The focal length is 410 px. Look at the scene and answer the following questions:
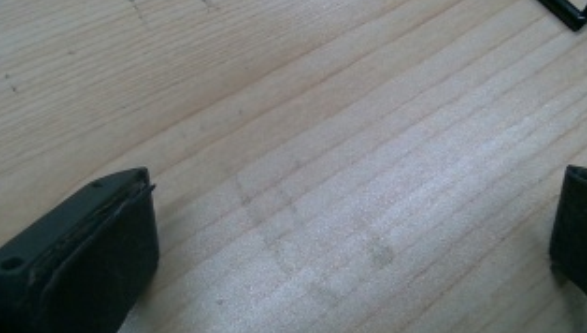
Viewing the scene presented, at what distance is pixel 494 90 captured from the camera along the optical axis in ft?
0.369

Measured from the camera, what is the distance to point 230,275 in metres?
0.095

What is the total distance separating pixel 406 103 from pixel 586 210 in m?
0.053

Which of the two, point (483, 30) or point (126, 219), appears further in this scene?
point (483, 30)

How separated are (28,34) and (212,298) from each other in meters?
0.103

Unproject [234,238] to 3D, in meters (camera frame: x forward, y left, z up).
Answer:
(0.099, 0.014, -0.017)

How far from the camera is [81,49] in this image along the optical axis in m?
0.126

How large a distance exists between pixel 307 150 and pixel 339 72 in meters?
0.027

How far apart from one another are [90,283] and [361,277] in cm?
5.6

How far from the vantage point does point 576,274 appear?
7.9cm

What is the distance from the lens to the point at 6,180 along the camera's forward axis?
0.108 m

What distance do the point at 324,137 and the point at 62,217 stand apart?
65 millimetres

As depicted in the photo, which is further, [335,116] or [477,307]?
[335,116]

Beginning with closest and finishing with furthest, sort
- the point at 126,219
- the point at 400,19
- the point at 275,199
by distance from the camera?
the point at 126,219, the point at 275,199, the point at 400,19

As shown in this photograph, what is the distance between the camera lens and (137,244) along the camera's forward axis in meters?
0.077

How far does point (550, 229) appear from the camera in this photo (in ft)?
0.312

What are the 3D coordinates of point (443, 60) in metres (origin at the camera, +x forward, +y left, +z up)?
(0.118, -0.045, 0.031)

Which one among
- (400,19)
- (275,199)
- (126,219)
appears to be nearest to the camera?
(126,219)

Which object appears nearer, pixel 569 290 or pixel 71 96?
pixel 569 290

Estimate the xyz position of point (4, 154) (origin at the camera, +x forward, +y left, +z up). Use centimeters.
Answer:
(11.1, 7.8, 0.3)

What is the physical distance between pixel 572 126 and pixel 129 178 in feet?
0.366

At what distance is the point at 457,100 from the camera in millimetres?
112

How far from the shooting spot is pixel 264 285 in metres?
0.094
